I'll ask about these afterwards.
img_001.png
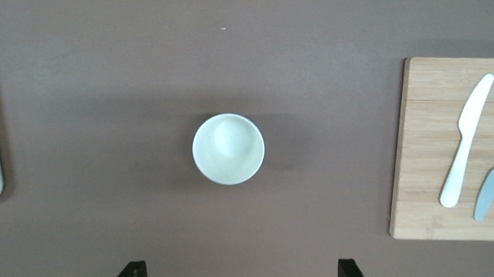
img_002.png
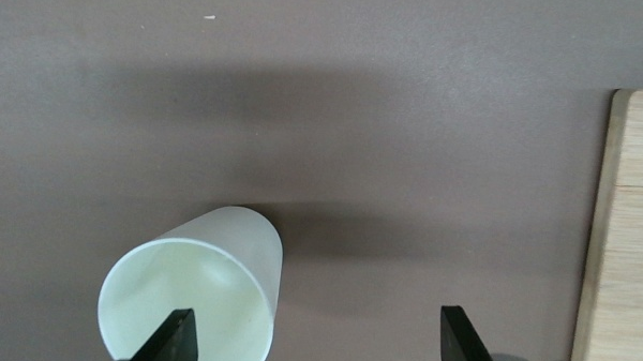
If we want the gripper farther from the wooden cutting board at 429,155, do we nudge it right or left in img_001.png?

Left.

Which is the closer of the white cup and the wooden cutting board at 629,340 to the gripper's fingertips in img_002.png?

The white cup.

